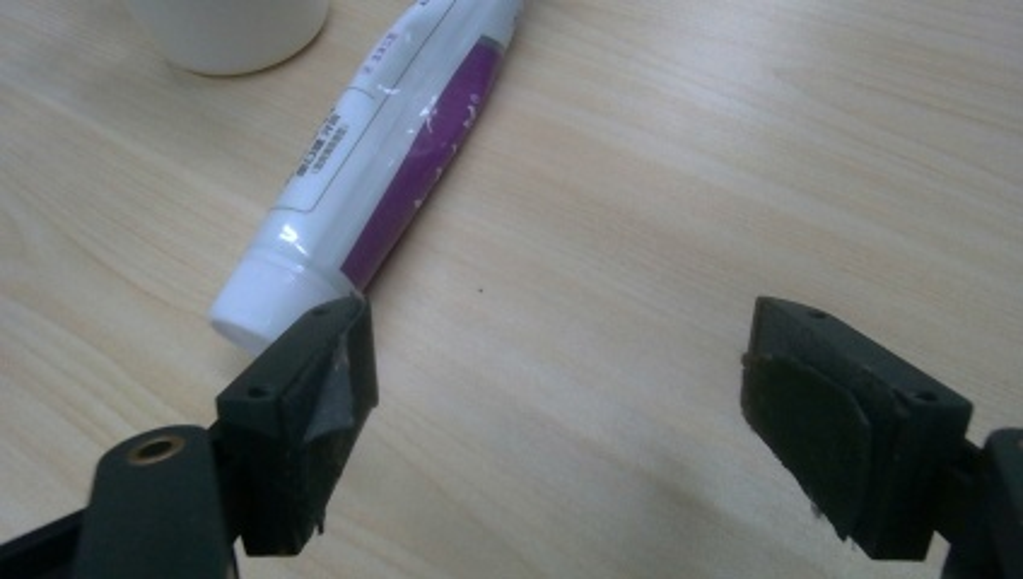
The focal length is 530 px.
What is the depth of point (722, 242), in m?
0.16
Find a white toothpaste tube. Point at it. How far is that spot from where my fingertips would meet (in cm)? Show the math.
Where the fingertips would meet: pixel (552, 319), depth ≈ 11.2 cm
White toothpaste tube: pixel (399, 121), depth ≈ 15.3 cm
Ahead = object depth - fingertip depth = 15.3 - 11.2 = 4.1 cm
Right of the fingertips ≈ -4.1 cm
Down from the fingertips ≈ -5.5 cm
Straight-line distance = sqrt(ahead^2 + right^2 + down^2) = sqrt(4.1^2 + (-4.1)^2 + (-5.5)^2) = 8.0 cm
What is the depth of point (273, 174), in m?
0.18
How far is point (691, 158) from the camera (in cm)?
17.5
